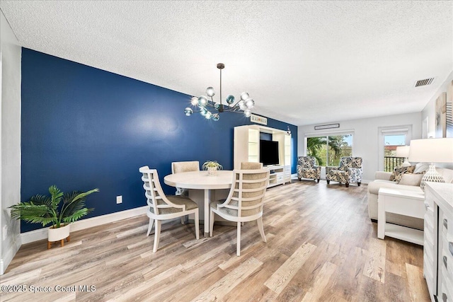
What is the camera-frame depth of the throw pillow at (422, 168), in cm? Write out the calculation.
Edges: (415, 167), (428, 167)
Physical size across the view ≈ 23.5 cm
Apparent size = 428 - 415 = 13 px
Focal length ≈ 170 px
Distance from the camera = focal length × physical size / apparent size = 170 × 23.5 / 13 = 307.3 cm
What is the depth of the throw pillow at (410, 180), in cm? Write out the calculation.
Edges: (400, 178), (421, 180)
Physical size across the view ≈ 31.2 cm
Apparent size = √((421 - 400)² + (180 - 178)²) = 21 px
Distance from the camera = focal length × physical size / apparent size = 170 × 31.2 / 21 = 252.6 cm
